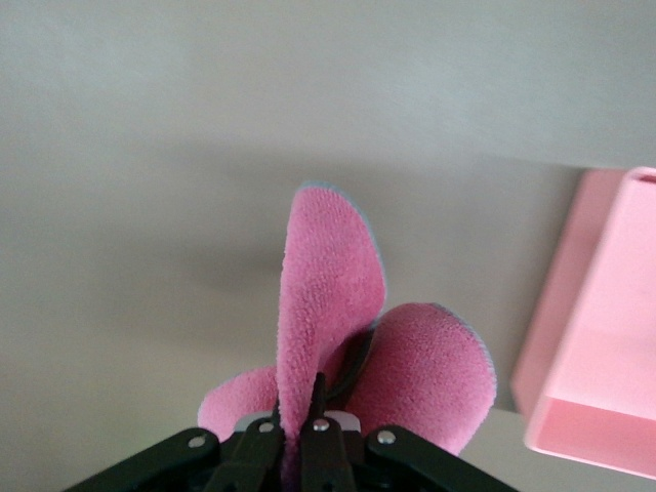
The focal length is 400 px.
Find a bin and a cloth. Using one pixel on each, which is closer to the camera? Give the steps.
Bin: pixel (604, 338), depth: about 49.2 cm
Cloth: pixel (333, 308), depth: about 15.7 cm
Depths: 15.7 < 49.2
Closer to the camera: cloth
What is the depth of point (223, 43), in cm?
46.6
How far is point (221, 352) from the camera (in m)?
0.593
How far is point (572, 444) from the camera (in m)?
0.455
